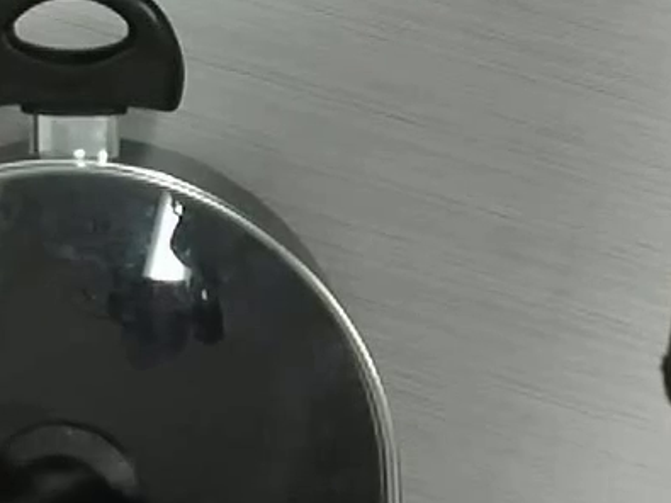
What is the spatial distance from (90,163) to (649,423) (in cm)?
29.8

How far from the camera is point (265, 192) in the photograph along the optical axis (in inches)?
22.56

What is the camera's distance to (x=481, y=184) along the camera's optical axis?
22.85 inches

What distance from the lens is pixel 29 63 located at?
1.468 ft

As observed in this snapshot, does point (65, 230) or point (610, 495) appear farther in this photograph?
point (610, 495)

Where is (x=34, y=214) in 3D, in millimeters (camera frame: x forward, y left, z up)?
(460, 113, 13)

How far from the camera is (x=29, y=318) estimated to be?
468mm

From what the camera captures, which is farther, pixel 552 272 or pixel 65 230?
pixel 552 272

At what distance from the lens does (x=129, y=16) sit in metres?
0.45

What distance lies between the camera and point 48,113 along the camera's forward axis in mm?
453

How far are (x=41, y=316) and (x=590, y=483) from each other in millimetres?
282

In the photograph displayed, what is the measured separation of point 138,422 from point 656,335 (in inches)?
9.93

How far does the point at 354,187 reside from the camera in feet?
1.89

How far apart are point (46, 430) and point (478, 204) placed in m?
0.22

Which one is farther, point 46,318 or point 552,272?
point 552,272

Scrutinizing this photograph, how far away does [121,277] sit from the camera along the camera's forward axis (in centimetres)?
46.4

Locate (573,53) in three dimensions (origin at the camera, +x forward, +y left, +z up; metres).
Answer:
(0.569, -0.101, 0.087)

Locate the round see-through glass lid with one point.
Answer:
(177, 403)
